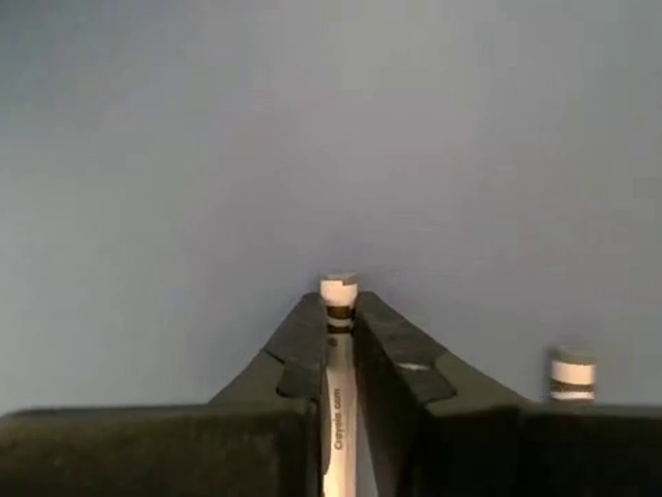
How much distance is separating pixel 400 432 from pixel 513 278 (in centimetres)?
5.5

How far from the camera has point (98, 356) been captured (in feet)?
0.334

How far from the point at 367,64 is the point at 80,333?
9.2cm

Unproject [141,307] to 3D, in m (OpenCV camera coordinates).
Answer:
(-0.045, 0.014, 0.102)

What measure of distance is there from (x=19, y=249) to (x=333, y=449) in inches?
3.39

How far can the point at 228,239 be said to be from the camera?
10.4 centimetres

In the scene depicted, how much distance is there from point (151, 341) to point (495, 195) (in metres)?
0.088

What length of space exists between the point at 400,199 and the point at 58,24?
0.089m

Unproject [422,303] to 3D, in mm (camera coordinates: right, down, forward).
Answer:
(21, 13, 108)

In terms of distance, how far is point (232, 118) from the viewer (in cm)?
10.3

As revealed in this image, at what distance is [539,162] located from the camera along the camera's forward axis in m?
0.110

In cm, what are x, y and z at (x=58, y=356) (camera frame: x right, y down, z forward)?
(-6.5, 2.6, 10.1)

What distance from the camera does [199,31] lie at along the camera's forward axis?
0.101 meters

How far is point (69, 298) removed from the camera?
101 mm

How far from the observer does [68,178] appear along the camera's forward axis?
100 millimetres

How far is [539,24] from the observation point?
0.108 metres

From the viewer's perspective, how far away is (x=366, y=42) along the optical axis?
0.105 m

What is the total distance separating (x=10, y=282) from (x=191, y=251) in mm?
43
